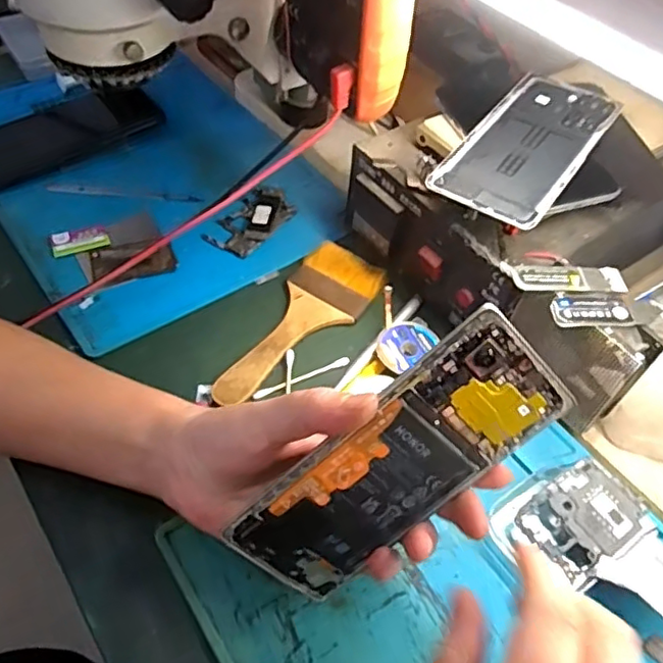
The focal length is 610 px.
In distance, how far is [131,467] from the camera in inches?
12.79

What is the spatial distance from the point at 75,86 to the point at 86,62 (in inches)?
9.07

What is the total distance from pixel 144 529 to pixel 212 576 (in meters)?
0.049

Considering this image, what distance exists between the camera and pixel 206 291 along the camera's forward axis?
0.463m

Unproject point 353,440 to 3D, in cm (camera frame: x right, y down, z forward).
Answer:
(1.0, 4.7, 26.8)

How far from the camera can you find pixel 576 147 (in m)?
0.402

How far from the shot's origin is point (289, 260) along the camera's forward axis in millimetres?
487

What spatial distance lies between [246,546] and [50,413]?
0.130 m

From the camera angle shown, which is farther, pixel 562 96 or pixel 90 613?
pixel 562 96

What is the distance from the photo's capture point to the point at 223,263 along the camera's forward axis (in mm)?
479

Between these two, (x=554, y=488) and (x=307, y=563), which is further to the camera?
(x=554, y=488)

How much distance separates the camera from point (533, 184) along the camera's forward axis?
1.250ft

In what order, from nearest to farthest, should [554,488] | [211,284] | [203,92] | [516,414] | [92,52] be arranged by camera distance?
[516,414], [554,488], [92,52], [211,284], [203,92]

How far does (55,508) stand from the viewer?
1.139ft

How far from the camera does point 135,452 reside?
0.322m

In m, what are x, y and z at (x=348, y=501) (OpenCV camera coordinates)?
(0.008, 0.078, 0.282)

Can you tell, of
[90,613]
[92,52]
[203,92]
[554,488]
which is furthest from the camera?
[203,92]

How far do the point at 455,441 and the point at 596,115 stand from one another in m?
0.278

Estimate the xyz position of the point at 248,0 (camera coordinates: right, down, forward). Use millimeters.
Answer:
(-59, -234, 435)

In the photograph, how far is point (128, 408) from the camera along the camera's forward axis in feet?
1.074

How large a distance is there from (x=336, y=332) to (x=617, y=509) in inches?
8.32

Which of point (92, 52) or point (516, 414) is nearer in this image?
point (516, 414)
